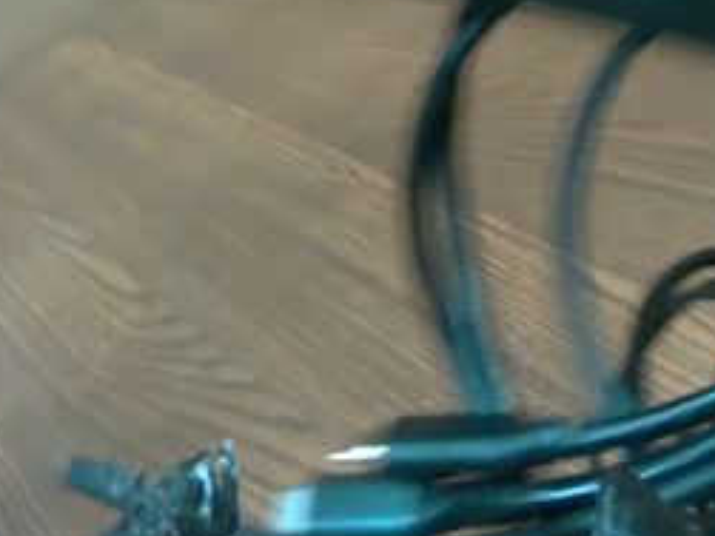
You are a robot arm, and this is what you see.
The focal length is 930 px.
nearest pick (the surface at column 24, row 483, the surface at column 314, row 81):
surface at column 24, row 483
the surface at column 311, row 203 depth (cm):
63.2
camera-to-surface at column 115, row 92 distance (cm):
85.7
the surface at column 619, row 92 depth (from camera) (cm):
60.5
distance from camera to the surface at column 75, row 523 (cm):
50.0
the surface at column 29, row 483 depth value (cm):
53.2
